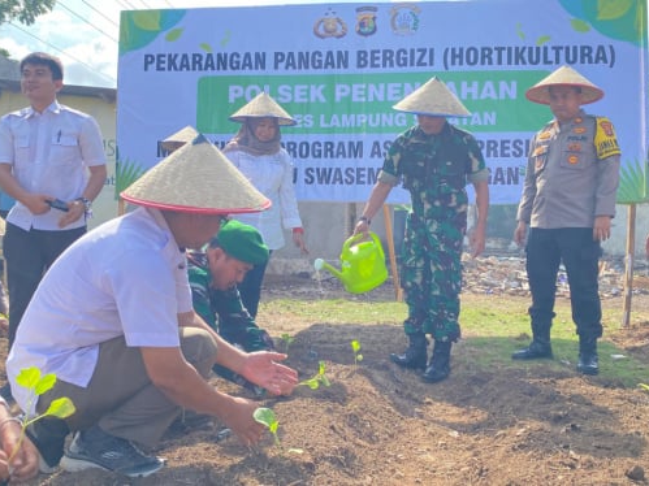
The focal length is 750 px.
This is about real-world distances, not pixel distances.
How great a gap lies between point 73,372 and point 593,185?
3601 millimetres

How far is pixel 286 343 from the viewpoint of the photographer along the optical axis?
16.2 feet

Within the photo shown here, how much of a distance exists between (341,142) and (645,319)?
149 inches

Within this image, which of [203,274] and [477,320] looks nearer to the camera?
[203,274]

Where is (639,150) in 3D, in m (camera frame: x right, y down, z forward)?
(2.92, -0.86, 6.88)

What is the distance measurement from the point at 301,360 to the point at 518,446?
1905 millimetres

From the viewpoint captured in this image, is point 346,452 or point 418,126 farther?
point 418,126

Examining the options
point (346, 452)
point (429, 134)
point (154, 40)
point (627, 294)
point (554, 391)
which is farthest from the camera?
point (154, 40)

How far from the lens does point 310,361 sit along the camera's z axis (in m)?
4.88

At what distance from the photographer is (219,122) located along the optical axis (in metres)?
8.11

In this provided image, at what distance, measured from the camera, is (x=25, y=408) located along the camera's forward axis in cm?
240

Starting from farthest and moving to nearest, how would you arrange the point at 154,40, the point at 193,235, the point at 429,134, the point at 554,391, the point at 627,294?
the point at 154,40
the point at 627,294
the point at 429,134
the point at 554,391
the point at 193,235

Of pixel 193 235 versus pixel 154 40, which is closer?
pixel 193 235

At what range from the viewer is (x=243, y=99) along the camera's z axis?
800 centimetres

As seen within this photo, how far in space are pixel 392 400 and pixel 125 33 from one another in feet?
19.4

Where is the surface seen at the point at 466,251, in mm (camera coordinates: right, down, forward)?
(3937, 235, 20653)

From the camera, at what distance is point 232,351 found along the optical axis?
2995 mm

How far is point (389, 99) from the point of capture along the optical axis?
7708 mm

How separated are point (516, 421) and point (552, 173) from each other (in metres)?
1.95

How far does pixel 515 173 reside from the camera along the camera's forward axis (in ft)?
24.0

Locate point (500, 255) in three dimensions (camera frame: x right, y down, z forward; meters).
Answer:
(5.26, 0.37, 22.27)

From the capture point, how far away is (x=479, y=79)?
7.48 meters

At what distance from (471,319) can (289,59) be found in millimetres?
3355
